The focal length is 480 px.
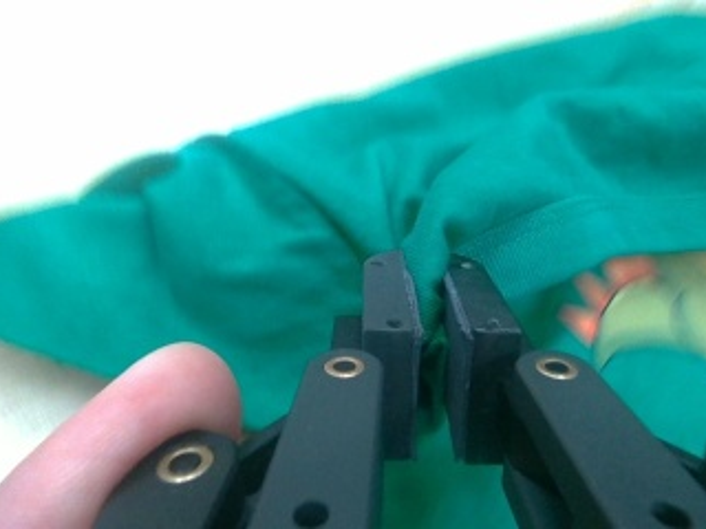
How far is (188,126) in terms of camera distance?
190mm

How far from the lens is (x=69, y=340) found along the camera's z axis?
11.4 cm

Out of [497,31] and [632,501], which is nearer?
[632,501]

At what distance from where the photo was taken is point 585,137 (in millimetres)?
147

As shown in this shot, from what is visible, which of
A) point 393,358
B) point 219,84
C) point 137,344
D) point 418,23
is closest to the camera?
point 393,358

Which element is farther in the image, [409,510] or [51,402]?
[51,402]

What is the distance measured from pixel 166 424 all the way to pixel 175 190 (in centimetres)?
8.4

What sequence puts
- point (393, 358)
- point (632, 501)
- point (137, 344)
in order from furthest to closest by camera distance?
1. point (137, 344)
2. point (393, 358)
3. point (632, 501)

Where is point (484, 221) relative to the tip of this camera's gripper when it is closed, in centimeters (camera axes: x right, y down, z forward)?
(1.8, -1.9, 0.8)

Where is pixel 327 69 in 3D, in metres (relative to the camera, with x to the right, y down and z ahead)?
(-0.011, -0.089, 0.218)

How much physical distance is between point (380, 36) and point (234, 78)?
7.7 centimetres

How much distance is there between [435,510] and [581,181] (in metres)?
0.100

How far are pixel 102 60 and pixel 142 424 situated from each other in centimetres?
20.1

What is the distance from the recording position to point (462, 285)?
92 millimetres

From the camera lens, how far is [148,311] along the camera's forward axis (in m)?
0.121

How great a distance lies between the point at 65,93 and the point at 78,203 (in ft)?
0.292

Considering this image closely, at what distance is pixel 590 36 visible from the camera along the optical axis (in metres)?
0.188

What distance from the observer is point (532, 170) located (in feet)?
0.425

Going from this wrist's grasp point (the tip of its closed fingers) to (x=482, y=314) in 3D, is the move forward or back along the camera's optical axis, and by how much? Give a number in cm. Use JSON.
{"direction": "back", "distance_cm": 3.2}

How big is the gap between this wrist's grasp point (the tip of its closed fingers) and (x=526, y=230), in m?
0.035

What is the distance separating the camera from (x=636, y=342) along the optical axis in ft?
0.442

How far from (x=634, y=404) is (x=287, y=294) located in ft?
0.307

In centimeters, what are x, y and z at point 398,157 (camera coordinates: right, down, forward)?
(1.5, -3.4, 15.3)

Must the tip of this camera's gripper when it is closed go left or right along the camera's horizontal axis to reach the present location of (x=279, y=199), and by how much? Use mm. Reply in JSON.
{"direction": "left", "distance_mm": 36}

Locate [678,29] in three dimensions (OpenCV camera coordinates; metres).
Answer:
(0.133, -0.096, 0.188)

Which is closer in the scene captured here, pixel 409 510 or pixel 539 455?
pixel 539 455

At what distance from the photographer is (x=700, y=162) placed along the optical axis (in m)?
0.152
